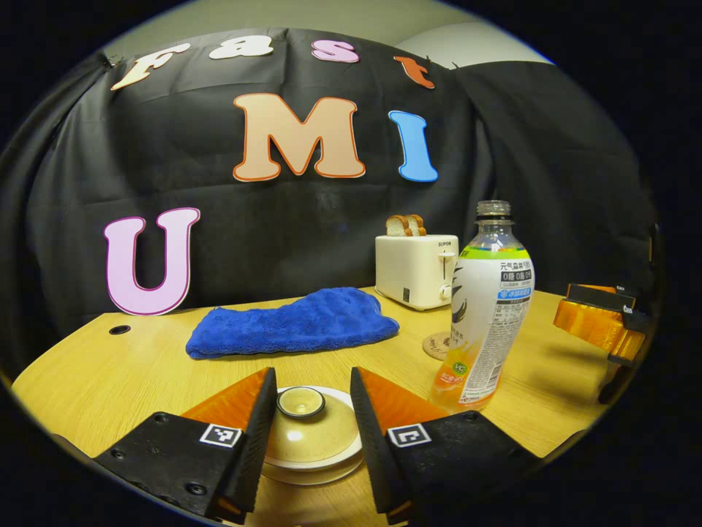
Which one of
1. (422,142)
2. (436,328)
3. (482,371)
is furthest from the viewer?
(422,142)

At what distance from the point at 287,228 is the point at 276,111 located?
0.42m

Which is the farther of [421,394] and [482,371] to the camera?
[421,394]

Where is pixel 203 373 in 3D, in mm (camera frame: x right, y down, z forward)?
(-188, 168, 231)

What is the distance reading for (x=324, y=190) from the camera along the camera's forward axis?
0.64 meters

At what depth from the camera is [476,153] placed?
77.5cm

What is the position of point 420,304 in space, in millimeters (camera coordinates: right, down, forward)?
(148, 95, 470)

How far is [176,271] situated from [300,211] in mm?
394

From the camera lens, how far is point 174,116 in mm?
417

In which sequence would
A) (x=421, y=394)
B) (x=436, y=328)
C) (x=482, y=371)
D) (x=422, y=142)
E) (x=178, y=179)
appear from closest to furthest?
(x=482, y=371) → (x=421, y=394) → (x=436, y=328) → (x=178, y=179) → (x=422, y=142)

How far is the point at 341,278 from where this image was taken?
0.71m

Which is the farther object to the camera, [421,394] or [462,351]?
[421,394]

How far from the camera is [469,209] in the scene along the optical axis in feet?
2.60

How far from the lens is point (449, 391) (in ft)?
0.49

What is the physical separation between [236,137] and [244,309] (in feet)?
1.81

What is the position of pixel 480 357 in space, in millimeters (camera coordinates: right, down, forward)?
(94, 72, 134)

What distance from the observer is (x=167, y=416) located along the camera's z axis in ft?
0.17

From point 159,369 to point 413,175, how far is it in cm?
86.0

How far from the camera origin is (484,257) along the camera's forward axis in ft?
0.44

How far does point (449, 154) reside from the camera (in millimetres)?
744

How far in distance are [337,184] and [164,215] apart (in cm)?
50.9

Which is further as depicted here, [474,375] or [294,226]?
[294,226]

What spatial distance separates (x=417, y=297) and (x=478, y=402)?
13.44 inches
